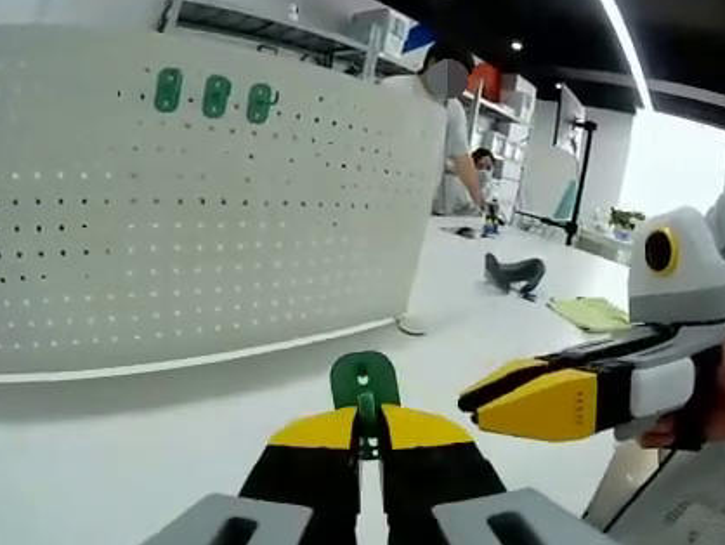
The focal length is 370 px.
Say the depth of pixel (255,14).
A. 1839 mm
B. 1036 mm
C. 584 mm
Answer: A.
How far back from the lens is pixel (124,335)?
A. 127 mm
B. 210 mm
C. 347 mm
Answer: C.
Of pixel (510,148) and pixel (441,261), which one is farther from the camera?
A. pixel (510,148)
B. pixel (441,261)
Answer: A.
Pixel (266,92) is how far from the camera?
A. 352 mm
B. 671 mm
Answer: A.
